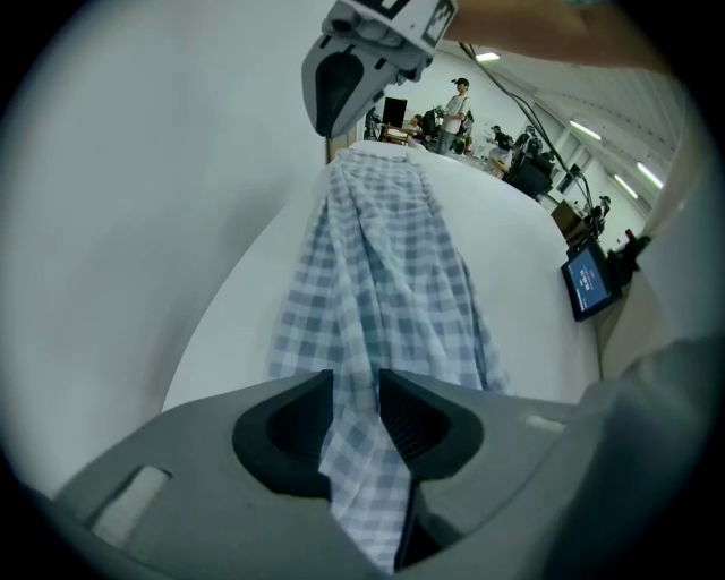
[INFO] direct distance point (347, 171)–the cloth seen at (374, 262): 8.4 inches
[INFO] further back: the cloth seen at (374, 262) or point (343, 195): point (343, 195)
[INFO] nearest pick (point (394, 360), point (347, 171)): point (394, 360)
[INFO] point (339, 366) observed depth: 4.9 inches
